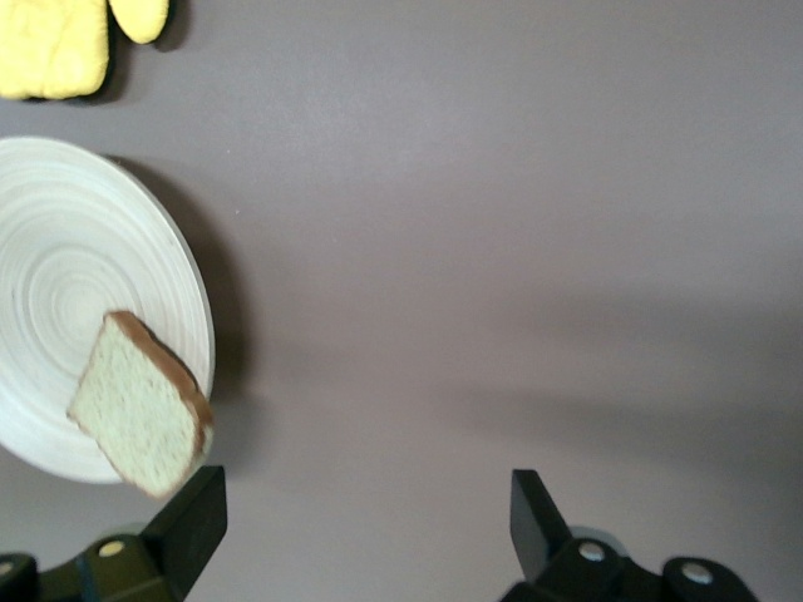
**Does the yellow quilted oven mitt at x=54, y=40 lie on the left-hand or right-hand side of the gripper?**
Left

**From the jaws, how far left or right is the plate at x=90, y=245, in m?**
Left: 0.26 metres

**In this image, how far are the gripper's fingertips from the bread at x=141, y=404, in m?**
Around 0.33 metres

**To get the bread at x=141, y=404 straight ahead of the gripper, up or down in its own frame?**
Down

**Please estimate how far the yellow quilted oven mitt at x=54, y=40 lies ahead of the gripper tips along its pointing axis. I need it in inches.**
Around 10 inches

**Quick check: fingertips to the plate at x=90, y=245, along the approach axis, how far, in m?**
Around 0.27 metres

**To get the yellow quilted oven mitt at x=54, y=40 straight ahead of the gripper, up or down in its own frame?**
Up

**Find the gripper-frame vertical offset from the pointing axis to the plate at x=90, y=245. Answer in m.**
Up: 0.08 metres

